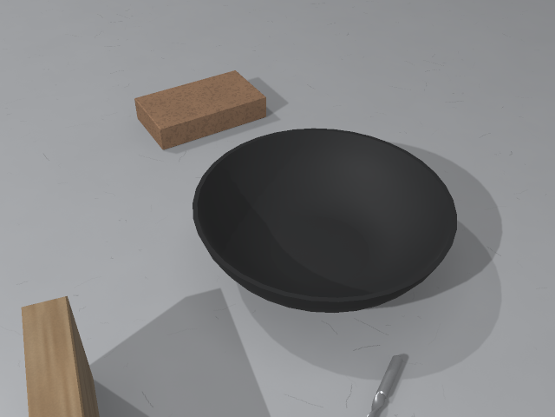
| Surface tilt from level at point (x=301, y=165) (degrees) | 50° |
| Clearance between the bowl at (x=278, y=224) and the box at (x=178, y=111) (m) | 0.086m |
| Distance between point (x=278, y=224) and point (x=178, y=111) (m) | 0.146m |
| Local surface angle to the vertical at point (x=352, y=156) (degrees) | 29° |
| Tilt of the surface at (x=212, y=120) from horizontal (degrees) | 90° |
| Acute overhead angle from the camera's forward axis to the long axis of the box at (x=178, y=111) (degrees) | 58° |
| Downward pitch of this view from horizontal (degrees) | 41° |
